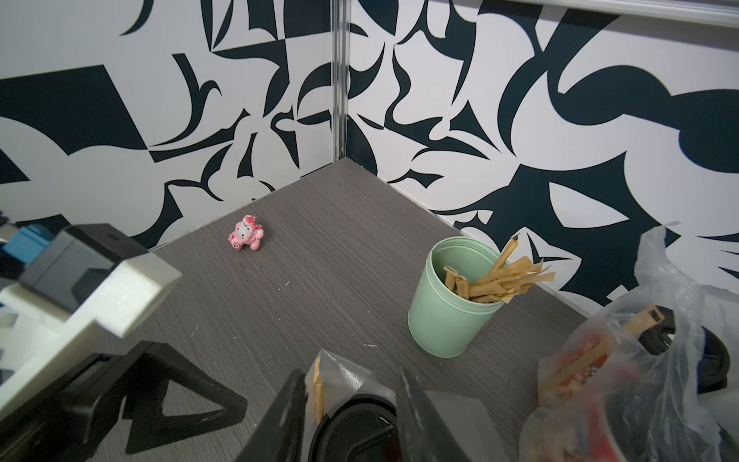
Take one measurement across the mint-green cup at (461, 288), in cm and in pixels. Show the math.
Actual size ~ 17.7 cm
Edge pixels: (438, 357), (478, 240)
Apparent size = sqrt((478 - 438)**2 + (357 - 240)**2) = 124 px
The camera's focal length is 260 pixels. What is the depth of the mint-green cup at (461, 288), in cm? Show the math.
Depth = focal length * actual size / apparent size = 260 * 17.7 / 124 = 37.1 cm
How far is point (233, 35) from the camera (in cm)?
49.6
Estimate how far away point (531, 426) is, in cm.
32.9
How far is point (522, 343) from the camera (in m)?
0.435
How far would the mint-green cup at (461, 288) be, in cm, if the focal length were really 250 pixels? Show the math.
Depth = focal length * actual size / apparent size = 250 * 17.7 / 124 = 35.7 cm
